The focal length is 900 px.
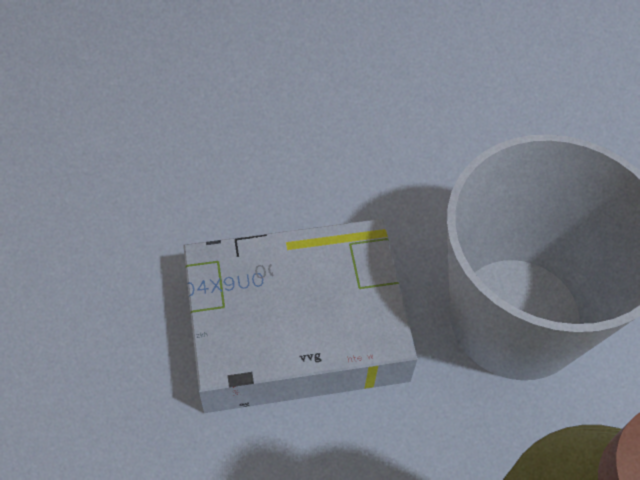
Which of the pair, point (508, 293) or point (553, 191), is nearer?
point (553, 191)

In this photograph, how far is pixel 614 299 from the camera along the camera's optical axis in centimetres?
36.2

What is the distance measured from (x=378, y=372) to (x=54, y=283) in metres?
0.151

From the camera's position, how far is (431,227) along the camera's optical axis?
0.420m

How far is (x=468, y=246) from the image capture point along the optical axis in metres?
0.380

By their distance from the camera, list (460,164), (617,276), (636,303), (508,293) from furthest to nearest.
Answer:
(460,164), (508,293), (617,276), (636,303)

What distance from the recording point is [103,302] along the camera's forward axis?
0.395 meters

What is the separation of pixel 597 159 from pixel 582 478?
0.176 meters

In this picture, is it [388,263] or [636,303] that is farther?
[388,263]

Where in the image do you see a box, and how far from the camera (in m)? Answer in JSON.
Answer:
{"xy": [297, 315], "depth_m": 0.366}

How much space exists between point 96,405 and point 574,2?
332 millimetres

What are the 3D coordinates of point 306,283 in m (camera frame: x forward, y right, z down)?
(0.373, -0.006, 0.018)

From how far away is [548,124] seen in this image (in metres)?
0.452

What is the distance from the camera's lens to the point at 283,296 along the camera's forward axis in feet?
1.214

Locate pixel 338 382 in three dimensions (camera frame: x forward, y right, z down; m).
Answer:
(0.365, 0.008, 0.058)

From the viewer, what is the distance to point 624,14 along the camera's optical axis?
493 mm

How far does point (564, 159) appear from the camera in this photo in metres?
0.357

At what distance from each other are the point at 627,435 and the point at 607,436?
0.104 ft
